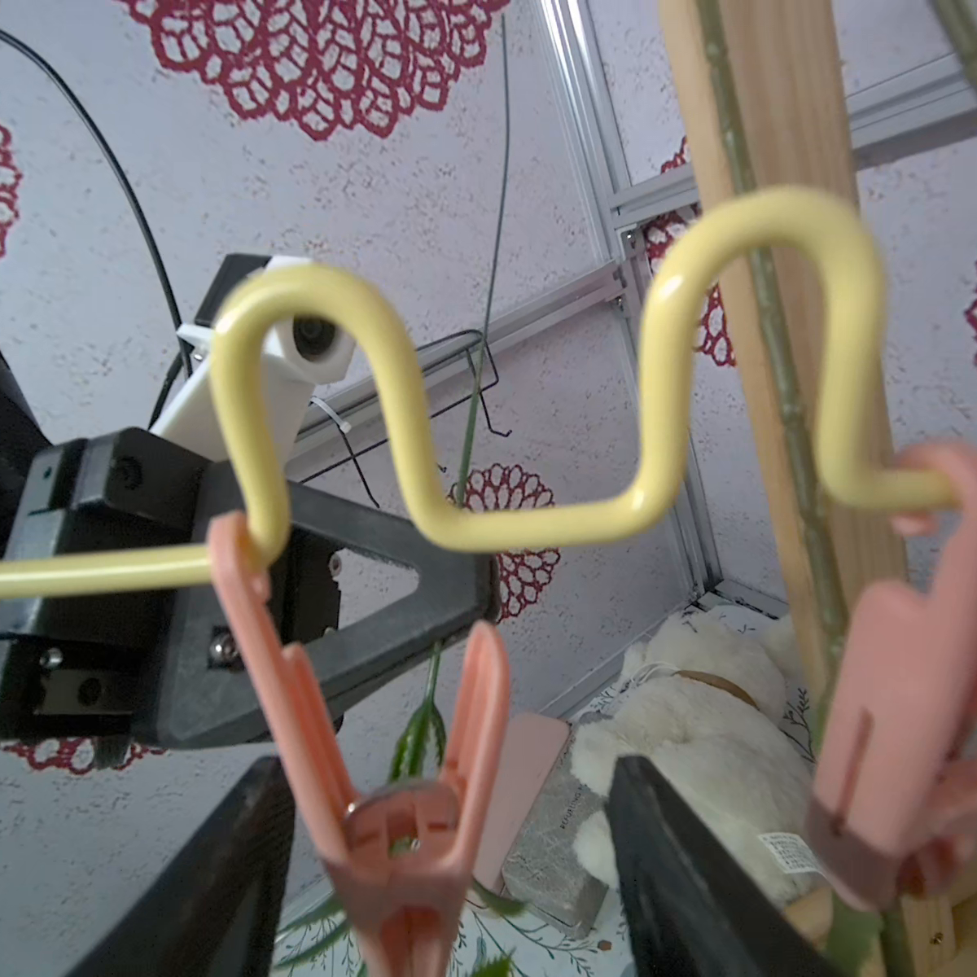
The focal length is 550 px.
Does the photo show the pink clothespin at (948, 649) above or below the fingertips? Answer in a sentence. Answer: In the photo, the pink clothespin at (948, 649) is above the fingertips.
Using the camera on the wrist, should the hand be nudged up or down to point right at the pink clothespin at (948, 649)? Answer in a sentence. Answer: That's a move up.
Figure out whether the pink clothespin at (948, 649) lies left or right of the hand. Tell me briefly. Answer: From what I can see, right.
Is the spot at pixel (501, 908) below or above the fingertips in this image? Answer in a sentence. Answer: The spot at pixel (501, 908) appears below the fingertips in the image.
